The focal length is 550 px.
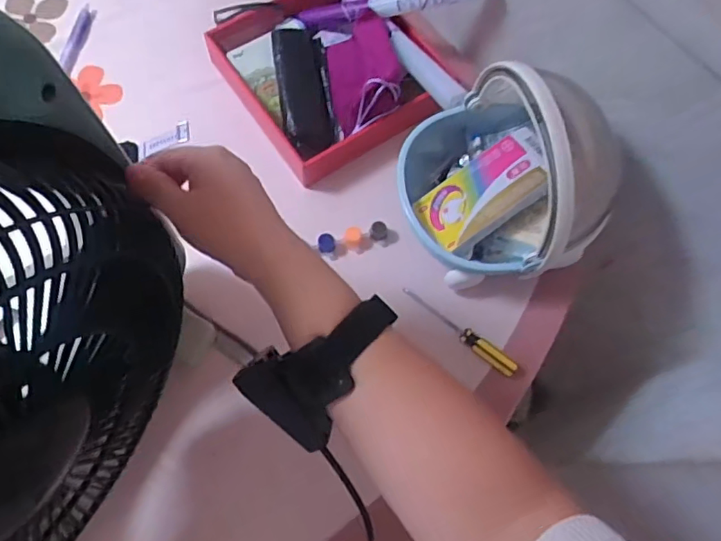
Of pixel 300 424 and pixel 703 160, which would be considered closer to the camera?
pixel 300 424

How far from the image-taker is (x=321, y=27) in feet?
2.237

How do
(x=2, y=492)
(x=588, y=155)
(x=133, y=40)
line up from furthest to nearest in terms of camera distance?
(x=133, y=40), (x=588, y=155), (x=2, y=492)

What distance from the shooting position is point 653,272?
0.764 m

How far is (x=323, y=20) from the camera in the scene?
2.225 feet

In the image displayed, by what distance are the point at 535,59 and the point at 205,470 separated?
0.553 meters

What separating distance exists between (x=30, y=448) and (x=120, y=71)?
1.660 ft

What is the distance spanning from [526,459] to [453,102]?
1.315ft

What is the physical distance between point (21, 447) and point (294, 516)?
0.969ft

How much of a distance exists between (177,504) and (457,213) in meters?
0.392

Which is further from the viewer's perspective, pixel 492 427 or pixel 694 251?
pixel 694 251

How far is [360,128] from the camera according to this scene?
60.2 centimetres

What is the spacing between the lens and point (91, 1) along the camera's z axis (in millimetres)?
706

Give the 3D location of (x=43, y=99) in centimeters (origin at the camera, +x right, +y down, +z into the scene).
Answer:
(-16.0, -8.6, 27.7)

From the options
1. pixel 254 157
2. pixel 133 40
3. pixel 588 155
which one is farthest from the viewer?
pixel 133 40

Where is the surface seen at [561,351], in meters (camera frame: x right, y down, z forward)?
(0.422, 0.169, 1.149)

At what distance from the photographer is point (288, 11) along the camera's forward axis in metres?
0.670

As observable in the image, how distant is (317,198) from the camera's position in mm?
625

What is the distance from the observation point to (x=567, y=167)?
1.433 ft

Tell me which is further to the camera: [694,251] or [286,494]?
[694,251]

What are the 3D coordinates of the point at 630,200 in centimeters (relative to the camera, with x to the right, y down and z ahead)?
(36.0, -9.3, 73.0)

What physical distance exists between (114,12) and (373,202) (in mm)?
427

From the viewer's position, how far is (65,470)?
1.096 ft
